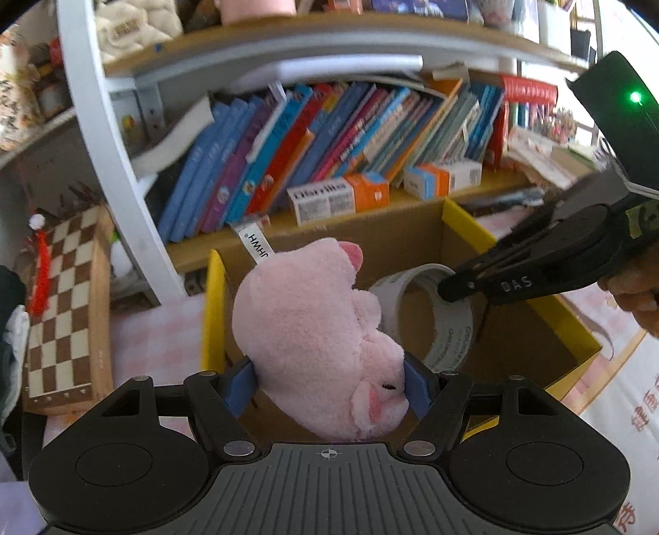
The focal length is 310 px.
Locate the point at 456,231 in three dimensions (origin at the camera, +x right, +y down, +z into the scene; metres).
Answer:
(0.125, -0.052, 0.285)

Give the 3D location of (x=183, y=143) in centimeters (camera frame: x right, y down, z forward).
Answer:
(-18.6, -17.7, 32.6)

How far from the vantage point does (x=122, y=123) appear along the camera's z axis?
356mm

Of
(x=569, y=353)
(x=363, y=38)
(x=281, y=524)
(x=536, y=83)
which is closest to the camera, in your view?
(x=281, y=524)

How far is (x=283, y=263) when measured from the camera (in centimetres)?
13.5

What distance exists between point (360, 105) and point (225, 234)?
283 millimetres

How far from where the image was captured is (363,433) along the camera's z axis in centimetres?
11.4

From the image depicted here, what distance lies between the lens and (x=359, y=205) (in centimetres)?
44.5

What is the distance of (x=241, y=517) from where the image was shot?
4.0cm

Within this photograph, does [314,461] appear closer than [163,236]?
Yes

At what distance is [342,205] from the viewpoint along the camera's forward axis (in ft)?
1.435

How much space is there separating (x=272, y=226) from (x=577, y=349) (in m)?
0.404

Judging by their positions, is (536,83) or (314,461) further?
(536,83)

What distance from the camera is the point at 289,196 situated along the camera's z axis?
0.432 m

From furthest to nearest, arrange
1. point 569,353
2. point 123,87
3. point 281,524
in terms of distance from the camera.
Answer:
point 123,87
point 569,353
point 281,524

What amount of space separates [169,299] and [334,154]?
1.071 feet

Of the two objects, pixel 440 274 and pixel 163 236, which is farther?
pixel 163 236

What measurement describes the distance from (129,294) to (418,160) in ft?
1.794

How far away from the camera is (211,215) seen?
437 mm

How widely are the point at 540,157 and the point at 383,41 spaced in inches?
13.67

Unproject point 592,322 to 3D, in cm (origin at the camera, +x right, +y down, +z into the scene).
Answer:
(33.0, 4.9, 28.1)

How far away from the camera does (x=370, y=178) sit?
45.1 cm

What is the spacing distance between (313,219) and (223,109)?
0.209 metres
